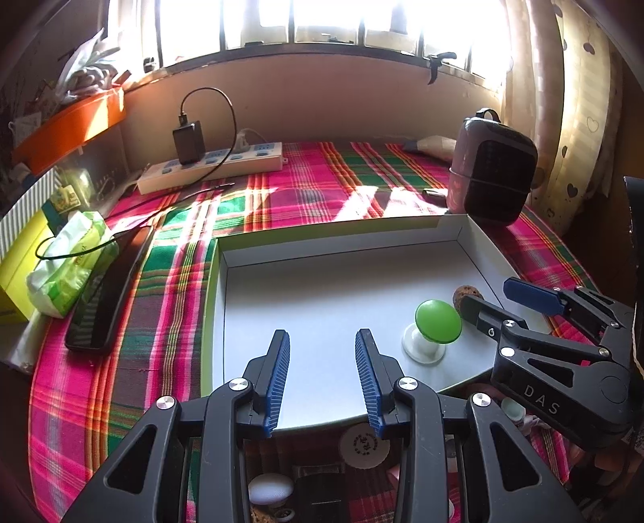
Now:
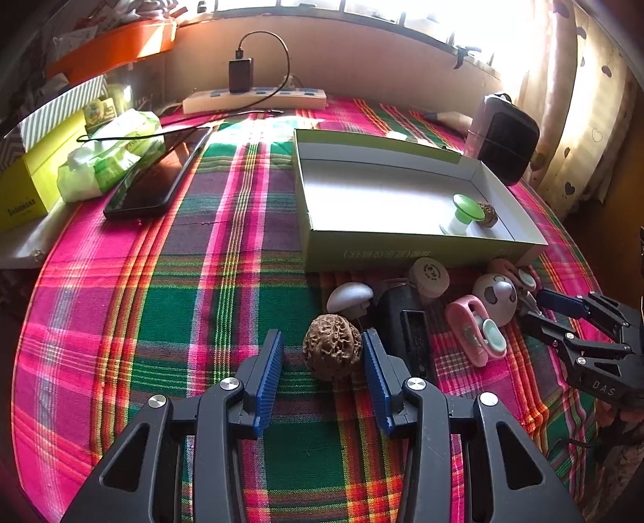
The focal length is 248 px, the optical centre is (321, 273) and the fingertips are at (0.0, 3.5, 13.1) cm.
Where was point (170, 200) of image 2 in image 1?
[112, 338]
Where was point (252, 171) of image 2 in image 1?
[184, 293]
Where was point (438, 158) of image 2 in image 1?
[409, 228]
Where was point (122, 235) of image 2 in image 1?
[82, 372]
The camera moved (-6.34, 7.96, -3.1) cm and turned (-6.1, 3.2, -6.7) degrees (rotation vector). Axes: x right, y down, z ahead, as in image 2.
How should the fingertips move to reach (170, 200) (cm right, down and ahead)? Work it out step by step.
In image 1: (112, 338)
Lens distortion: too large to triangulate
Depth by eye ≈ 17.2 cm
Right of the camera ≈ -12.5 cm
Down from the camera ≈ -6.0 cm
From the fingertips = (right, down, depth) − fingertips = (-12.5, -6.0, 17.2) − (0.0, 3.5, 13.1) = (-12.5, -9.5, 4.1) cm
Between the fingers? no
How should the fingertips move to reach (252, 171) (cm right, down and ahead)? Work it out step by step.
In image 1: (184, 293)
Lens distortion: too large to triangulate
Depth by eye ≈ 21.5 cm
Right of the camera ≈ -6.5 cm
Down from the camera ≈ -9.7 cm
From the fingertips = (right, down, depth) − fingertips = (-6.5, -9.7, 21.5) − (0.0, 3.5, 13.1) = (-6.5, -13.2, 8.4) cm
Between the fingers? no
